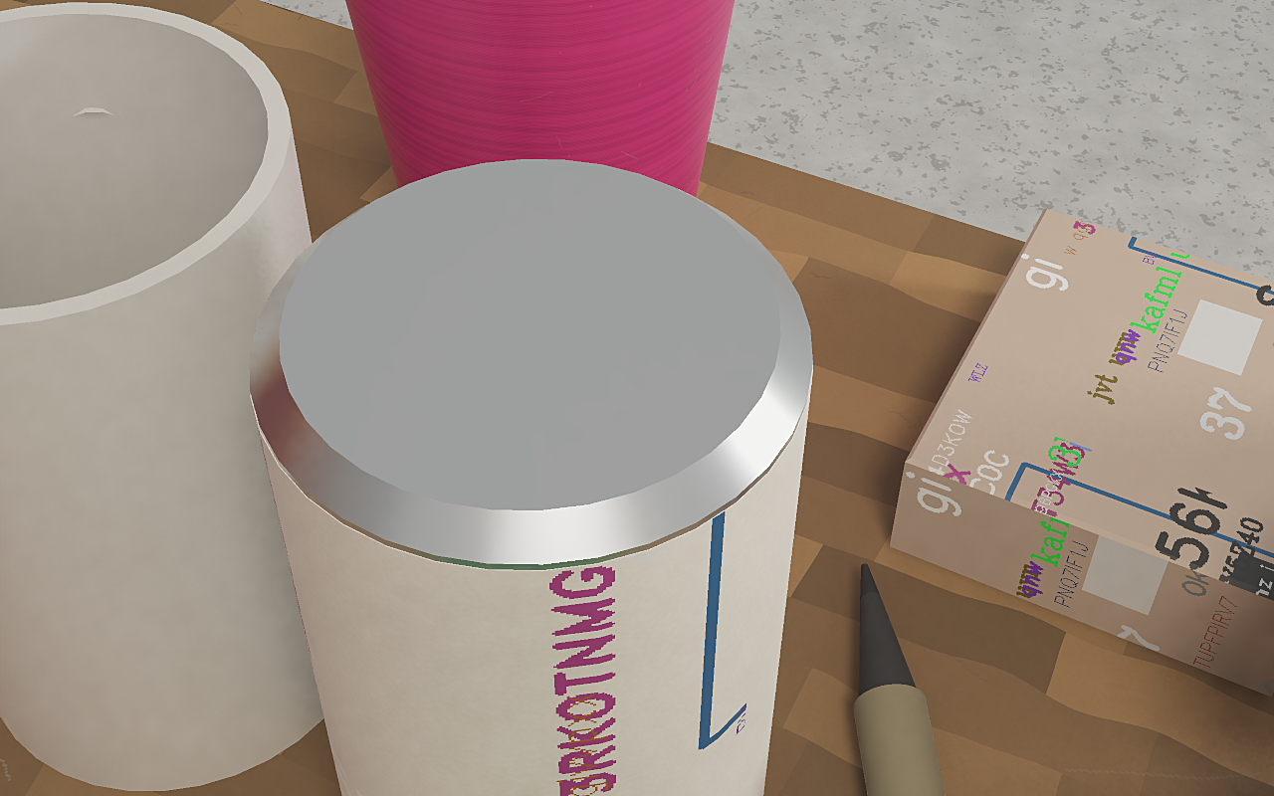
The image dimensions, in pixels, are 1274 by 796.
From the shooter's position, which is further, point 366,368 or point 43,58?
point 43,58

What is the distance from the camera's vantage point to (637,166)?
1.078ft

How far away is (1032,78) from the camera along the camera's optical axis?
1.724m

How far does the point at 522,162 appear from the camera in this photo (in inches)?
8.64

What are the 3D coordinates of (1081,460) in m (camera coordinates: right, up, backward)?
(0.081, -0.011, -0.313)

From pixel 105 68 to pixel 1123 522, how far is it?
7.33 inches

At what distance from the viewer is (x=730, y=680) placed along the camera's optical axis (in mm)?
215

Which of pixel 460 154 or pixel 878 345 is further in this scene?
pixel 878 345

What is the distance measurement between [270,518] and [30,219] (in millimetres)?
68

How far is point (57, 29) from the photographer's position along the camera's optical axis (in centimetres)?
26.1

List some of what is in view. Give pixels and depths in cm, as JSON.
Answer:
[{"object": "can", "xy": [538, 483], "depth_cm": 18.3}]

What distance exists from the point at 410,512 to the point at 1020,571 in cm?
16.7

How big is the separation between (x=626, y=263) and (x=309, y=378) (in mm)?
40

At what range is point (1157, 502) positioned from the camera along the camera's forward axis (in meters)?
0.306

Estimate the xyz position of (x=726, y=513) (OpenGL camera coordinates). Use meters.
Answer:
(0.010, -0.013, -0.188)

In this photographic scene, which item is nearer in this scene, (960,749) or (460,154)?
(960,749)

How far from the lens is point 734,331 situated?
7.83 inches

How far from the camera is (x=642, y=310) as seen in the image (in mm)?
201
